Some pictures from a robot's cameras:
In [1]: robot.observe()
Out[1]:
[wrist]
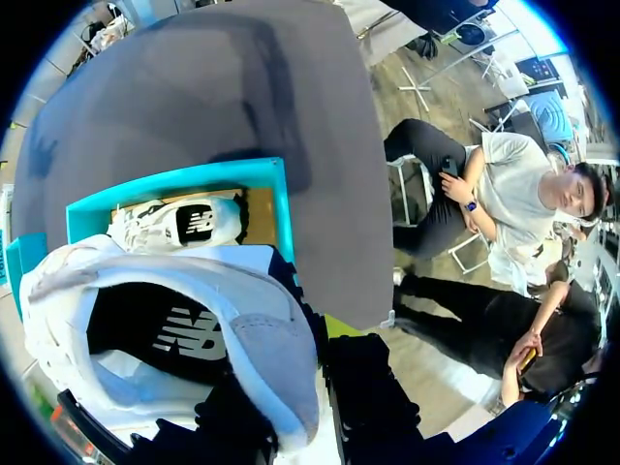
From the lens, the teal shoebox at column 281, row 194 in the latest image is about 218 millimetres away.
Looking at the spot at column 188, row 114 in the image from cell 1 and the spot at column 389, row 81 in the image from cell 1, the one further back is the spot at column 389, row 81 in the image from cell 1.
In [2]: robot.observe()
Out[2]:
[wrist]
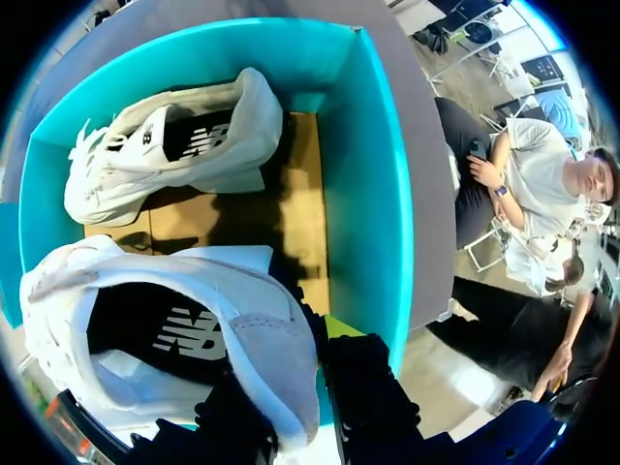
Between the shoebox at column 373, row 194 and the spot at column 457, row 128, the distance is 764 millimetres.
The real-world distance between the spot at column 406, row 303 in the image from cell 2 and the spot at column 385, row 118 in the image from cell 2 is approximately 109 millimetres.
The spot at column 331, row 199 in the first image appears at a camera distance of 379 millimetres.
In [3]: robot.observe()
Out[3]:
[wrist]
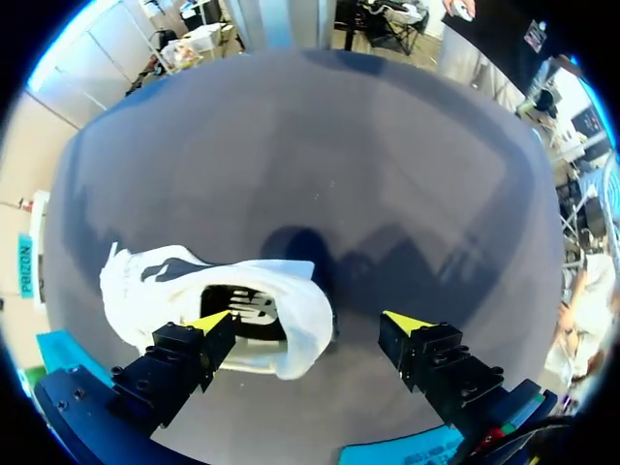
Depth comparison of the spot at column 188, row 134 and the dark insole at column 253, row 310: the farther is the spot at column 188, row 134.
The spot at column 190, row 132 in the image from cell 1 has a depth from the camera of 308 millimetres.
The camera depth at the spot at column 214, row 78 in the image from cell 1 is 301 millimetres.
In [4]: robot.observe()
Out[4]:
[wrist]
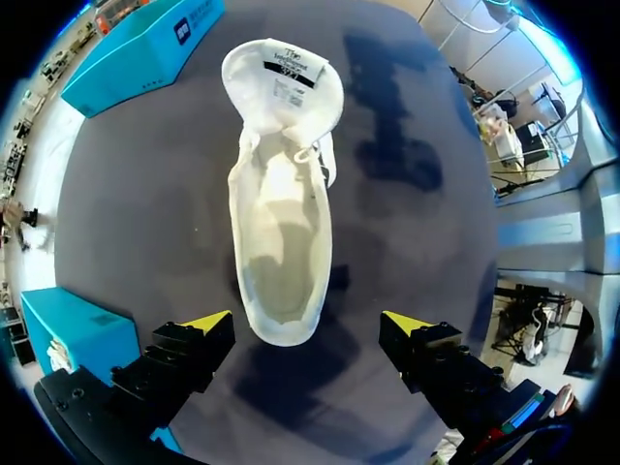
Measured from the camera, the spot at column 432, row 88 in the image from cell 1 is 1300 millimetres away.
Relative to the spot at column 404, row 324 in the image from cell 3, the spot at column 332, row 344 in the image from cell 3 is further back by 116 millimetres.
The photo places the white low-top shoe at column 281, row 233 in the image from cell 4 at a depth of 231 millimetres.
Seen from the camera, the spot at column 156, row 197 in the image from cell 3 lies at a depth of 223 millimetres.
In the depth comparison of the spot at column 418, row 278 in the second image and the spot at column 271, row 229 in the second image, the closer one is the spot at column 271, row 229 in the second image.
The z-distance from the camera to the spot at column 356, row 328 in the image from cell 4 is 241 millimetres.
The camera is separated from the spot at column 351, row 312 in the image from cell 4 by 242 millimetres.
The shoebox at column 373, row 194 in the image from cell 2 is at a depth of 125 millimetres.
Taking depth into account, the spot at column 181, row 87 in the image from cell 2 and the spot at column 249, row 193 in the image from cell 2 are 138 millimetres apart.
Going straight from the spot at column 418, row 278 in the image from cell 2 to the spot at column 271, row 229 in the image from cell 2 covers 231 millimetres.
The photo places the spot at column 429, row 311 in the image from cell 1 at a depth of 1430 millimetres.
